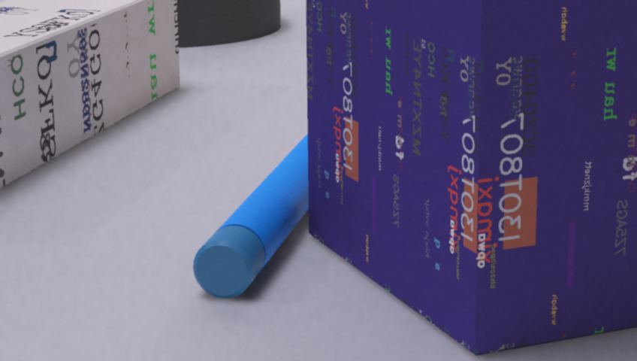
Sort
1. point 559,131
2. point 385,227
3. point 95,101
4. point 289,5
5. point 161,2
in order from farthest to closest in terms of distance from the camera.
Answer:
1. point 289,5
2. point 161,2
3. point 95,101
4. point 385,227
5. point 559,131

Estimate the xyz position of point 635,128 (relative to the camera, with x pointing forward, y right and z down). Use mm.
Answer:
(312, 66, -11)

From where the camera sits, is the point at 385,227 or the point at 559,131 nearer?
the point at 559,131

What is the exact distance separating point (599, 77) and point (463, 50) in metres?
0.029

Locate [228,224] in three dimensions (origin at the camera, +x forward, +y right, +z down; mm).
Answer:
(354, -21, 10)

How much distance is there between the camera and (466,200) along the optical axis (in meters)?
0.306

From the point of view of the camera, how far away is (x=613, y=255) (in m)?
0.318

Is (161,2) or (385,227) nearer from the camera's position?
(385,227)

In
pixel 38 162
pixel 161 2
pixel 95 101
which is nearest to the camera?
pixel 38 162

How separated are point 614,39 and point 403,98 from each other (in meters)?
0.049

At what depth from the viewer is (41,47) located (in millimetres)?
455

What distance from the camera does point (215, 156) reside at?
470 mm

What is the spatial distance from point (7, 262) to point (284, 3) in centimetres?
41.2

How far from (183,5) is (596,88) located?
0.362 metres

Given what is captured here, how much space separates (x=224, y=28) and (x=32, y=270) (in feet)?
0.993

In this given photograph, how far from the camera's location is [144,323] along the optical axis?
13.05 inches

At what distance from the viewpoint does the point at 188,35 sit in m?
0.648

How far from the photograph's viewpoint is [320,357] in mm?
311

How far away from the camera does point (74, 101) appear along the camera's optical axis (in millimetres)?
480

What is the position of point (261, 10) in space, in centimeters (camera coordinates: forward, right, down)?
(66.9, -2.5, -7.5)

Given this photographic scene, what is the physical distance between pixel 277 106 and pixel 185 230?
0.485ft

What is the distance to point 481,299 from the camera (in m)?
0.307
